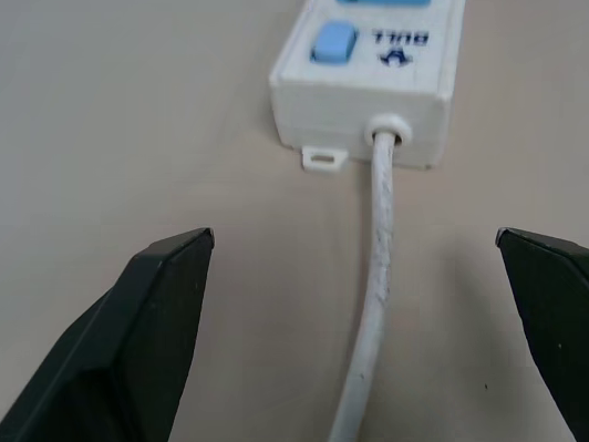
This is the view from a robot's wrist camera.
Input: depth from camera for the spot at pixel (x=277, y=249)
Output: 13.2 centimeters
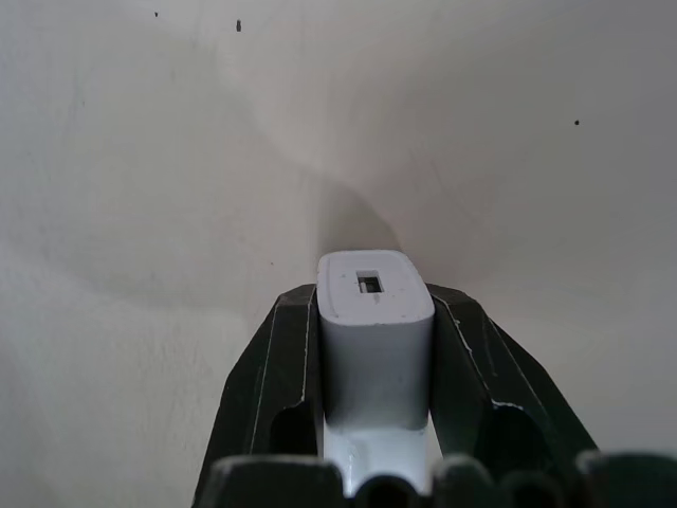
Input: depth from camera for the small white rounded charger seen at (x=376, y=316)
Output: 7.5 centimeters
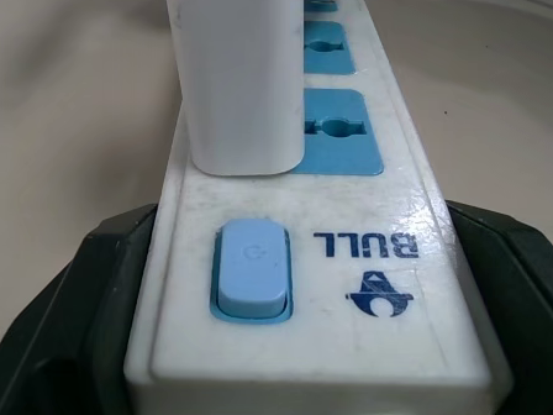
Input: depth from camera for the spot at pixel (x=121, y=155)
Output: 14.6 centimeters
